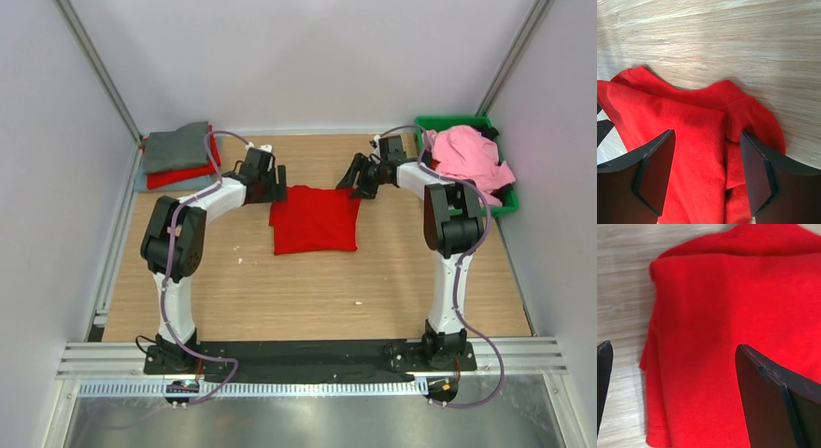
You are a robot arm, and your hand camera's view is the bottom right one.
In the pointing direction, the distance still to close between the jaws and the red t-shirt at [792, 327] is 2.1 cm.
With the gripper as reference, the red t-shirt at [792, 327] sits to the right.
